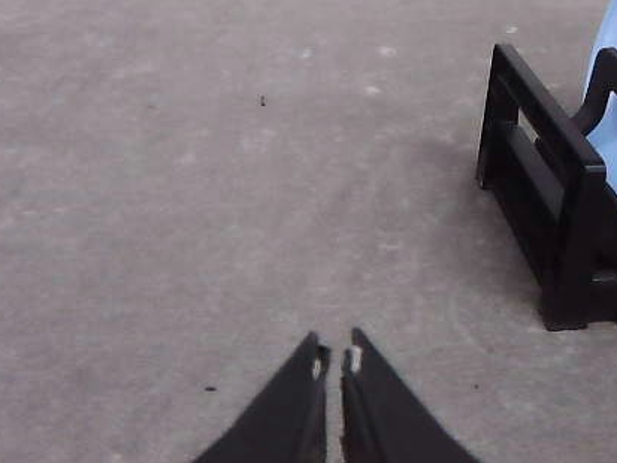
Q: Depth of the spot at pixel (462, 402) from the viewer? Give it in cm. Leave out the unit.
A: 25.4
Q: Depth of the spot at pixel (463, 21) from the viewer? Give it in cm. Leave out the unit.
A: 57.8
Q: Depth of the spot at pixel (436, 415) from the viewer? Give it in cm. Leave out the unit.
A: 25.0
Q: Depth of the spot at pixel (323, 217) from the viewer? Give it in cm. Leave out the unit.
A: 35.3
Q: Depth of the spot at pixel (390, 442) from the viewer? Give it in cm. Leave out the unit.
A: 8.7
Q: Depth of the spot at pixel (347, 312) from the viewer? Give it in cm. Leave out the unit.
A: 29.5
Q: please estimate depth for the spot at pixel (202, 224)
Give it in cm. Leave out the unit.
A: 35.2
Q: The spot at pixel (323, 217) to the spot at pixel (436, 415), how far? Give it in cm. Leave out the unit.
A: 13.2
